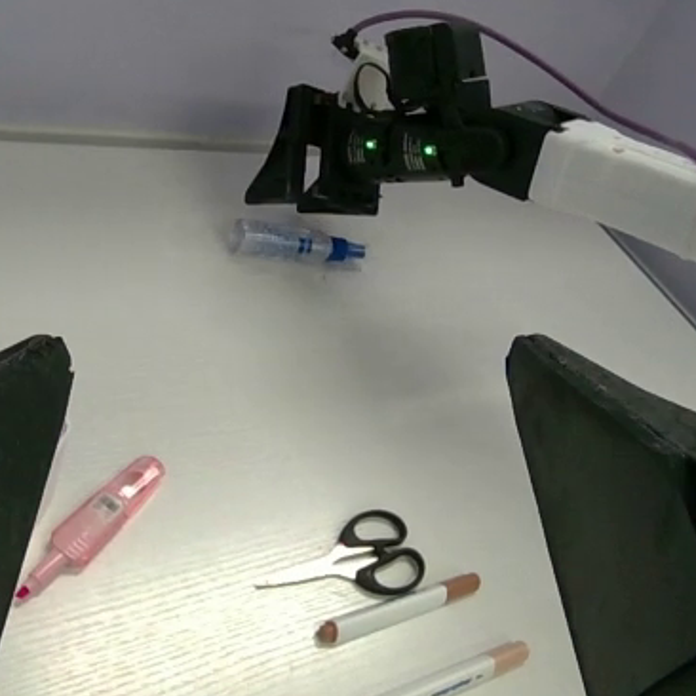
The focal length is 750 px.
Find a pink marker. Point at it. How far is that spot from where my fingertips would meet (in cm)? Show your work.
Where the fingertips would meet: at (286, 349), depth ~ 14.9 cm
Pink marker: at (113, 504), depth ~ 44.5 cm
Forward = object depth - fingertip depth = 44.5 - 14.9 = 29.6 cm
Right of the fingertips ~ -11.5 cm
Down from the fingertips ~ 12.6 cm
Straight-line distance = sqrt(forward**2 + right**2 + down**2) = sqrt(29.6**2 + (-11.5)**2 + 12.6**2) = 34.2 cm
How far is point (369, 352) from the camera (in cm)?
63.8
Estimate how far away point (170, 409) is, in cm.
52.5
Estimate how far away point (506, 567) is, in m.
0.523
